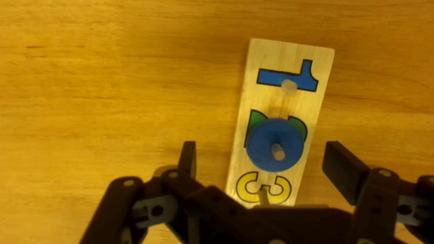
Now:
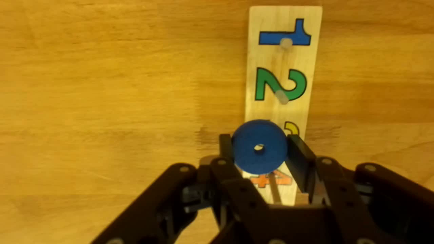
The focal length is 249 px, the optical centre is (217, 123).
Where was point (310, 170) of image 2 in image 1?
on the gripper
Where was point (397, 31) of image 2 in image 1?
[388, 109]
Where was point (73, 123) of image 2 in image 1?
[14, 185]
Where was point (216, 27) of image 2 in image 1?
[188, 91]
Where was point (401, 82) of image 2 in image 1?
[393, 162]
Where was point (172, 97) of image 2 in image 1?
[134, 162]
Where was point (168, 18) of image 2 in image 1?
[133, 77]
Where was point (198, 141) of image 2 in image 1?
hidden
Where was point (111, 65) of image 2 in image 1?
[63, 123]
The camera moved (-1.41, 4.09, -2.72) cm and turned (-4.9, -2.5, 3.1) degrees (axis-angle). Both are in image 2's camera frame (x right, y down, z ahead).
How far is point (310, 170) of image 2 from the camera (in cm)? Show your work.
Match in image 1: it moves with the camera, so can't triangulate
Depth by eye: about 13.3 cm
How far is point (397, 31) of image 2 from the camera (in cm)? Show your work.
Match in image 1: (388, 109)
Lens distortion: small
Corrected for the turn = (388, 109) rotated by (4.9, 2.5, -3.1) degrees = (405, 77)
Parallax in y = 77 - 31 = 46 px
Pixels from centre = 77 - 123 = -46 px
Depth = (focal length * move down - pixels from centre * move ahead) / parallax = (249 * 4.09 - (-46) * (-2.72)) / 46 = (1018.41 - 125.12) / 46 = 893.29 / 46 = 19.4 cm
